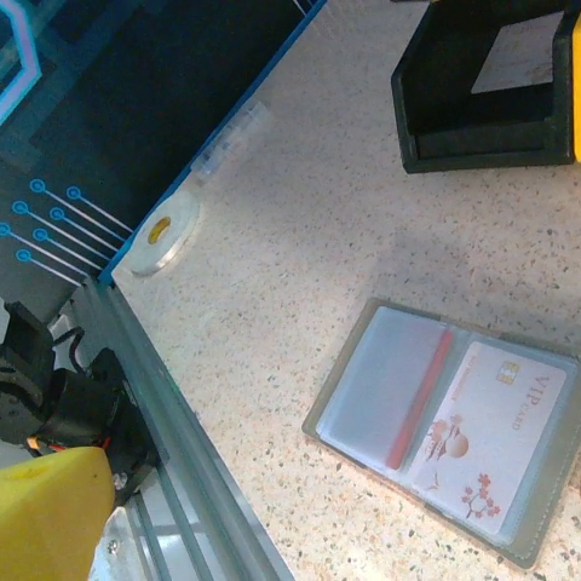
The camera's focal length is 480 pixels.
Camera distance of the white credit card at (x=472, y=459), in inches? 9.3 inches
Would the white credit card at (x=472, y=459) go between two walls 3 inches apart? Yes
How much does the white credit card at (x=472, y=459) measure along its longest side, in inches? 3.5 inches
